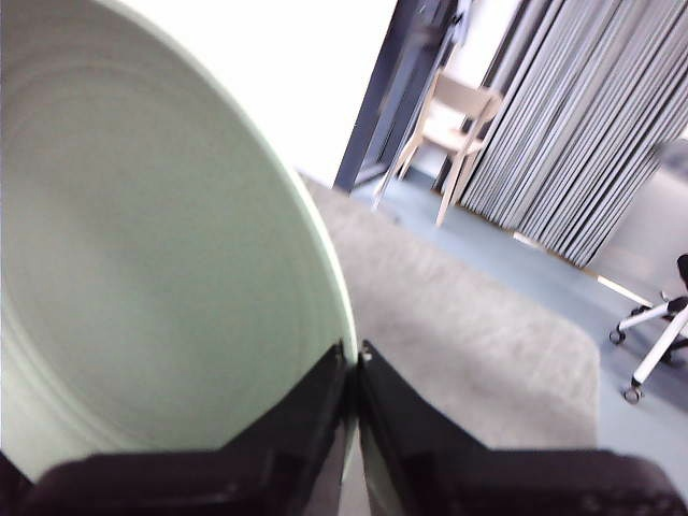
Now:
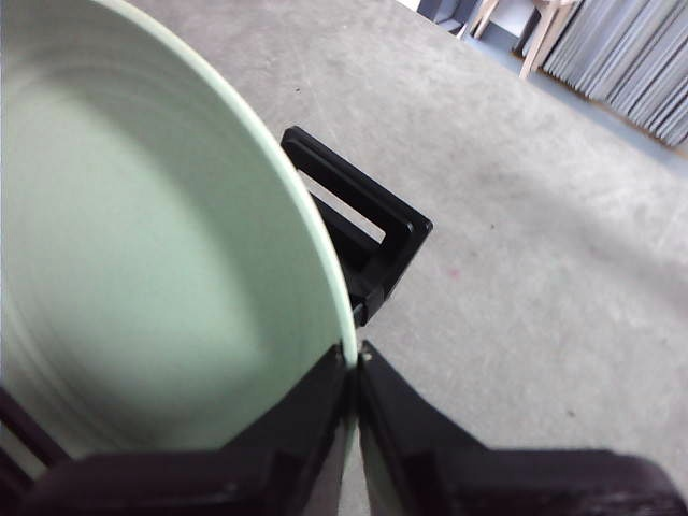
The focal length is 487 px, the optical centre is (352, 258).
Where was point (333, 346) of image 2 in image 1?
on the gripper
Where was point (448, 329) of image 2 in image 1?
hidden
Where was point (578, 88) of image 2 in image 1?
[492, 219]
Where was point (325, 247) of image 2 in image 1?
moved
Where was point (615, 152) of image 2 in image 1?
[496, 295]
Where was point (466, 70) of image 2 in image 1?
[369, 233]
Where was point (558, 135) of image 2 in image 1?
[447, 285]
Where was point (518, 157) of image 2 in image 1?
[412, 308]
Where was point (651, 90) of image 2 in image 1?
[555, 218]
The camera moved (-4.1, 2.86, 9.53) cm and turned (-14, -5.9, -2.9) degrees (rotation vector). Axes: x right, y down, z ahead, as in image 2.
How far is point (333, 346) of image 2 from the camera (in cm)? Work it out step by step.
Match in image 1: it moves with the camera, so can't triangulate
Depth by eye ≈ 12.4 cm
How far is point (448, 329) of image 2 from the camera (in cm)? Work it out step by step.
Match in image 1: hidden, so can't triangulate
Depth by eye ≈ 36.7 cm
